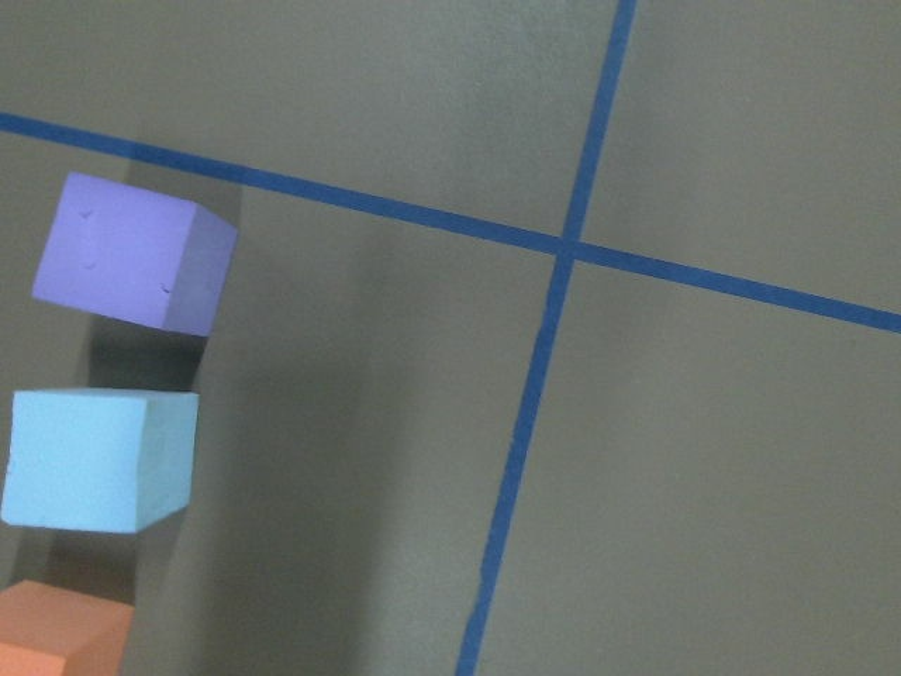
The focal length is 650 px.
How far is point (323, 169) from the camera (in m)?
0.357
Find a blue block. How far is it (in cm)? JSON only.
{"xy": [102, 458], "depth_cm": 27.7}
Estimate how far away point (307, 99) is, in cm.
35.8
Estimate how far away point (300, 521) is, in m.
0.347
